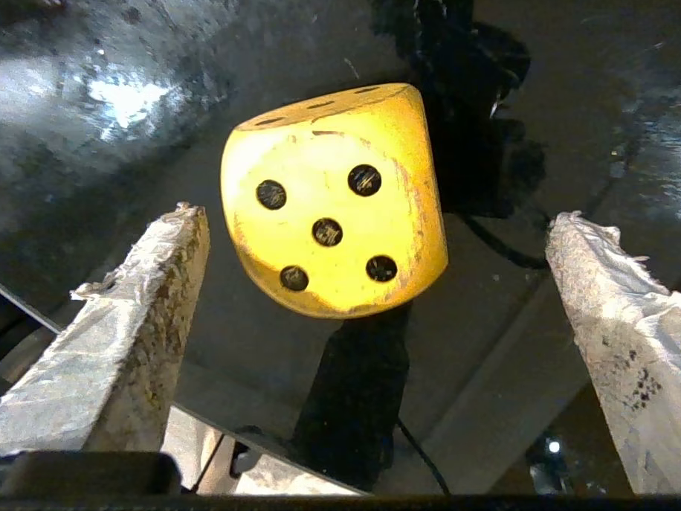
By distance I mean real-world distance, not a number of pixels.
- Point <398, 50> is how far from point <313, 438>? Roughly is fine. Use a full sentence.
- Going straight from point <313, 438> to point <398, 50> covers 0.15 m.
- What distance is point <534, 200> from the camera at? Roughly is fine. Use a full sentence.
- Point <534, 200> is at a depth of 0.15 m.
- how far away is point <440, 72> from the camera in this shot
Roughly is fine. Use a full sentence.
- The camera is separated from point <440, 72> by 0.14 m.
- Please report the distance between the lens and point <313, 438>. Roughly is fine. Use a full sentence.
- Relative to the camera, point <313, 438> sits at a depth of 0.20 m.
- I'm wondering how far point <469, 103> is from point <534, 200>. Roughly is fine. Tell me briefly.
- Straight-line distance, point <534, 200> to point <469, 103>: 0.04 m.
